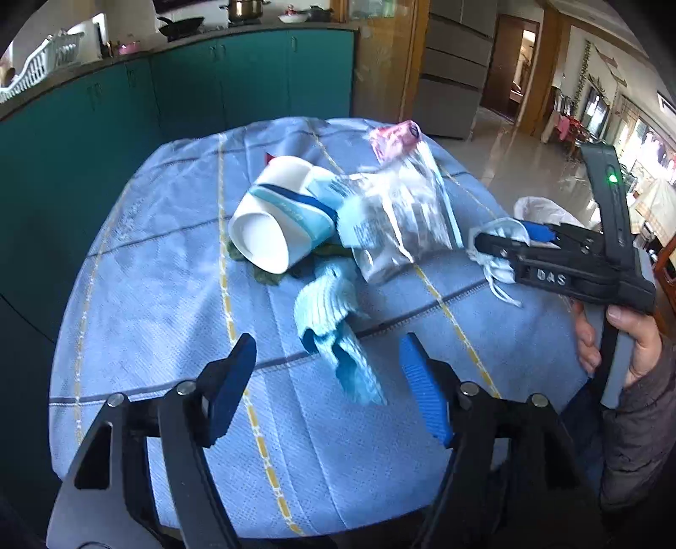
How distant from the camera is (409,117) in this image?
1199 millimetres

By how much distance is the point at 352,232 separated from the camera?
0.567ft

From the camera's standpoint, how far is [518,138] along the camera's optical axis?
7.691 feet

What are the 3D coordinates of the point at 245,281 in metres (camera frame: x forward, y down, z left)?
(0.199, 0.008, 0.065)

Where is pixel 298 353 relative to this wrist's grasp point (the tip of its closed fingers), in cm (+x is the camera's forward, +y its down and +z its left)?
(3.5, 1.9, 1.9)

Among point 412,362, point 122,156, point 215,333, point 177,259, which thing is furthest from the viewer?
point 122,156

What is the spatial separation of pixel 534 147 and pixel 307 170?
3718 millimetres

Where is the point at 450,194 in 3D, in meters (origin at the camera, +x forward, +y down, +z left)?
(0.299, -0.100, -0.158)

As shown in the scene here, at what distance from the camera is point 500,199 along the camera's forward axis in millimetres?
1263

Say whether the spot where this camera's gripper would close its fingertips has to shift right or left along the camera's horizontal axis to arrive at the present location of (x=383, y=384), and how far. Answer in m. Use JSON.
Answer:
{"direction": "right", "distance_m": 0.036}

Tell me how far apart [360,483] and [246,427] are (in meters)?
0.076

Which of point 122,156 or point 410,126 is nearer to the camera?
point 410,126

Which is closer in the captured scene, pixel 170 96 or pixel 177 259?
pixel 177 259

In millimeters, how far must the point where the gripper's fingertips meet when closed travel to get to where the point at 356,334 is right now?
50

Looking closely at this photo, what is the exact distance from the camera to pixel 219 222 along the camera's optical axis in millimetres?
246

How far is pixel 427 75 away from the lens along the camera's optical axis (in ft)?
4.224

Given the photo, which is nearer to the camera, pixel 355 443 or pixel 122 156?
pixel 355 443

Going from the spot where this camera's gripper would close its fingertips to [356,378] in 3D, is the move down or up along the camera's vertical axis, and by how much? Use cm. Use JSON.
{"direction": "down", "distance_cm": 2.2}

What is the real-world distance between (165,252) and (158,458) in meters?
0.185

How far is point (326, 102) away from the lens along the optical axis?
4.878ft

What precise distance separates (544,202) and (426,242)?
1.334 ft

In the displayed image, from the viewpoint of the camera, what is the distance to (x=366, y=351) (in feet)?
0.549

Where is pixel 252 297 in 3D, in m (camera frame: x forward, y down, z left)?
(0.190, 0.020, 0.057)

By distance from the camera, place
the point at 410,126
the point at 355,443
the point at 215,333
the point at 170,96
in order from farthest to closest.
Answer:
the point at 170,96 → the point at 410,126 → the point at 215,333 → the point at 355,443

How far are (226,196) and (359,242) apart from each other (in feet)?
0.611

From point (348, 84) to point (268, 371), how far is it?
6.002 feet

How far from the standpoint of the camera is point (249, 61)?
3.660 feet
